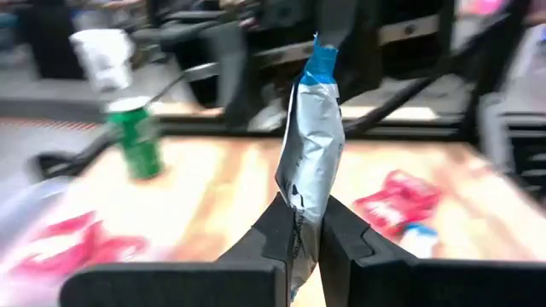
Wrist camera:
From the camera, how far is the green can? Roughly is fine. Don't use digits. -> Forty centimetres
From the camera, how far is the light blue-white candy packet? Roughly is fine. Don't use digits. -> Eight centimetres
Across, is the green can bigger than 4 centimetres? -> Yes
Actual length of the green can, please. Roughly is fine. Don't use digits. -> Thirteen centimetres
